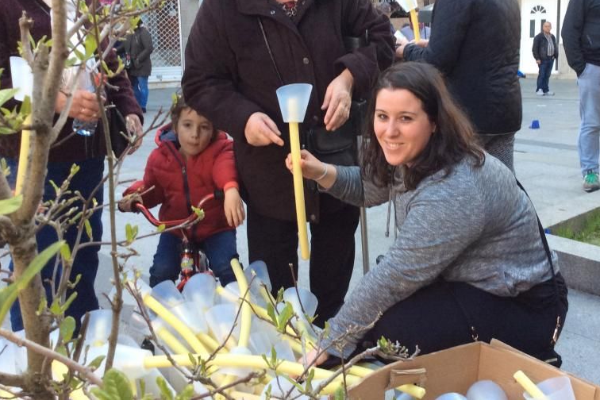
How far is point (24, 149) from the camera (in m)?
1.329
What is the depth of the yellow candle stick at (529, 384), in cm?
154.9
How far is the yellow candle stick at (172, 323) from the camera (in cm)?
182.2
